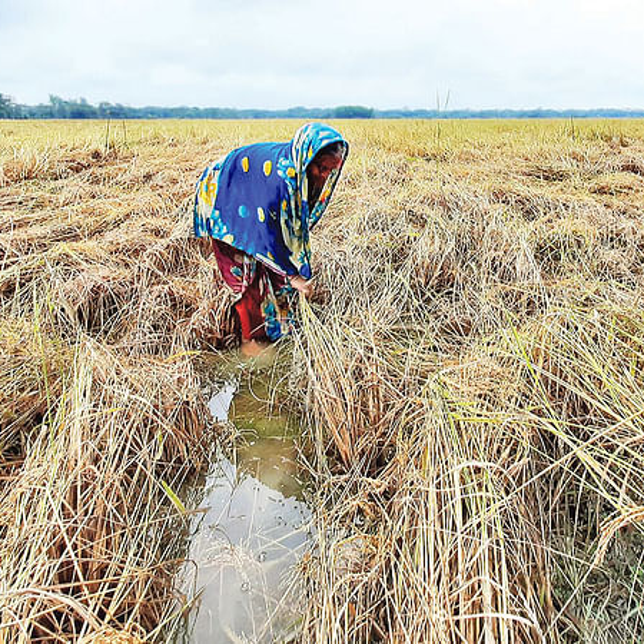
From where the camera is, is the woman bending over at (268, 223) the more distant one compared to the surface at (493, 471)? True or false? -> True
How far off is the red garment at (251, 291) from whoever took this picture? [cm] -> 292.6 cm
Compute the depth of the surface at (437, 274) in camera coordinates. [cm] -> 317.5 cm
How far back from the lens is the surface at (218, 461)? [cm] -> 221.5 cm
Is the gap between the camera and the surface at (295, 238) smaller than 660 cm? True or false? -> True
